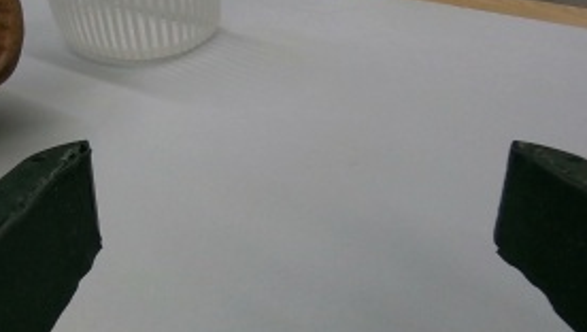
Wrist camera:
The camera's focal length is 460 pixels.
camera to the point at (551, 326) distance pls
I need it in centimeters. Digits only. 18.0
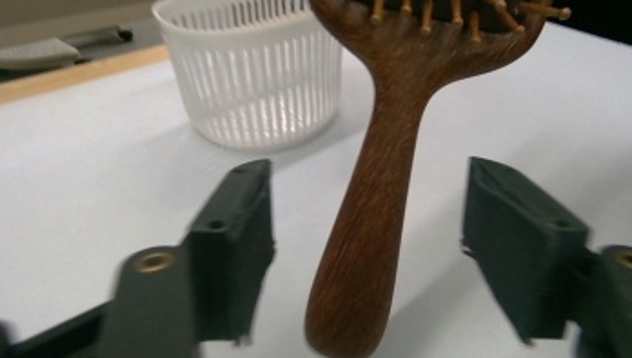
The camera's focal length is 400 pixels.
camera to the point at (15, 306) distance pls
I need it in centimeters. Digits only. 20.4
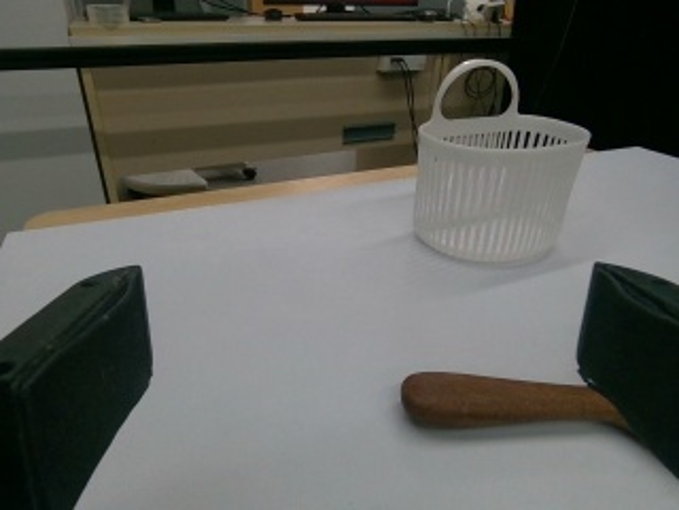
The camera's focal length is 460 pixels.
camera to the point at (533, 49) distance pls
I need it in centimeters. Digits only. 132.3
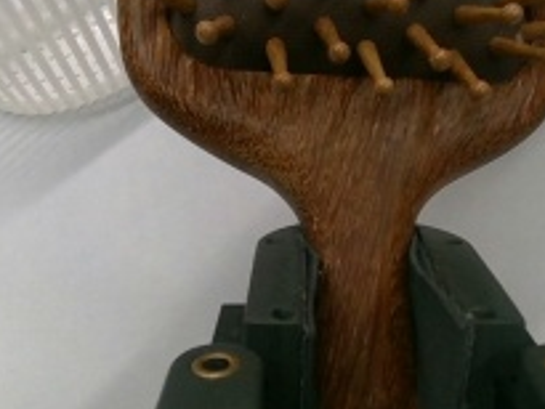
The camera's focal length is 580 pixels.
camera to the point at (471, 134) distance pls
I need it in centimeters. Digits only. 9.0
